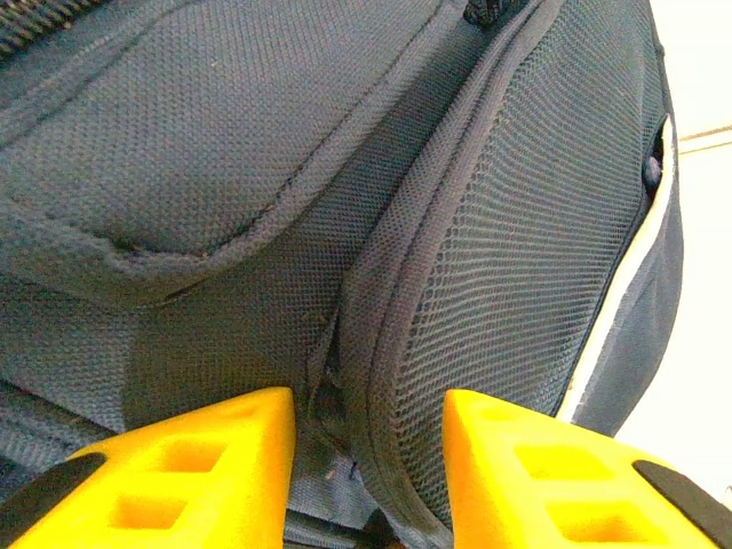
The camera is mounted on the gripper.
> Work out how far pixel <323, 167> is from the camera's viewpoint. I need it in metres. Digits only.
0.079
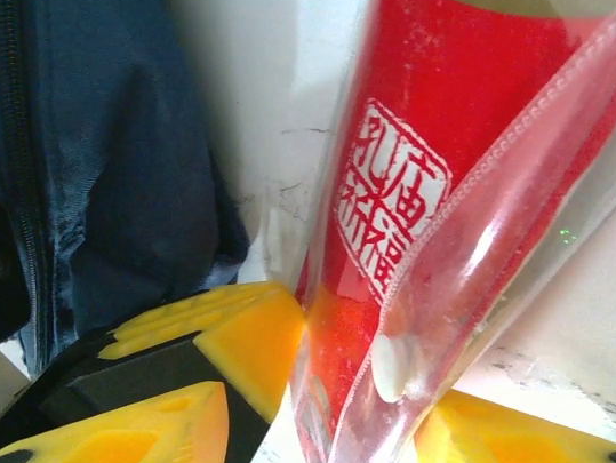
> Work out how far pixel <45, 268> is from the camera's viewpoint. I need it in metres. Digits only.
0.163
